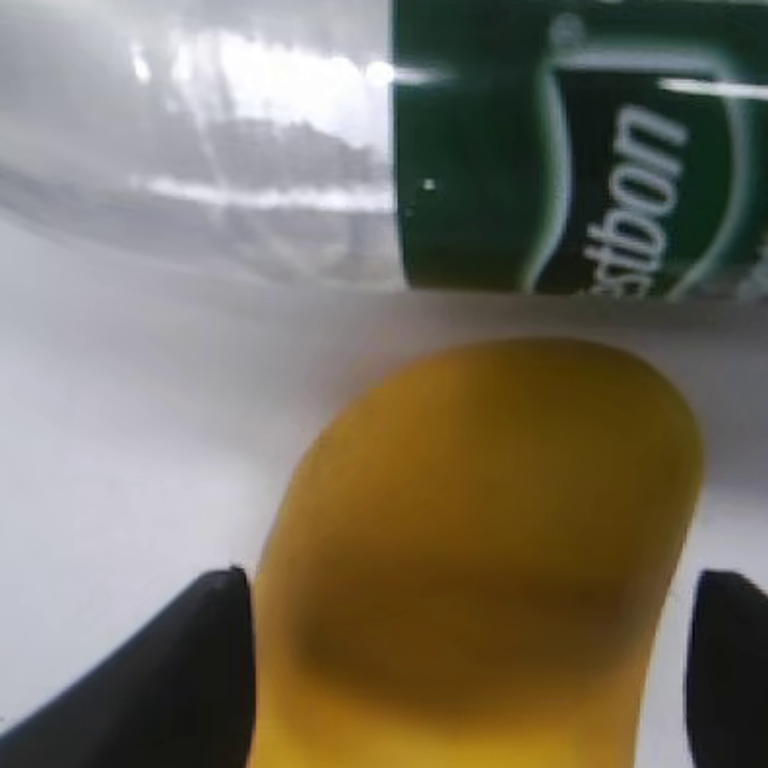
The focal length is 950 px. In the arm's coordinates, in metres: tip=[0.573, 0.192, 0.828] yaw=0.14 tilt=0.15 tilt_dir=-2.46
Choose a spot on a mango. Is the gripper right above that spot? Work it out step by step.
Mango: at (485, 538)
Where the gripper would land: (477, 564)
Error right in the image ≈ 0.001 m
Error up in the image ≈ 0.003 m
Image right, in the arm's axes = (cos(yaw), sin(yaw)) = (cos(0.14), sin(0.14)) = (0.990, 0.140)
Image up, in the arm's axes = (-sin(yaw), cos(yaw)) = (-0.140, 0.990)
Move = error right × image right + error up × image up = 0.001 × (0.990, 0.140) + 0.003 × (-0.140, 0.990) = (0.001, 0.003) m
Goal = tip + move = (0.573, 0.192) + (0.001, 0.003) = (0.574, 0.195) m
Distance to move = √(0.001² + 0.003²) = 0.003 m
Lined up (within 0.02 m)? 0.003 < 0.02, so yes
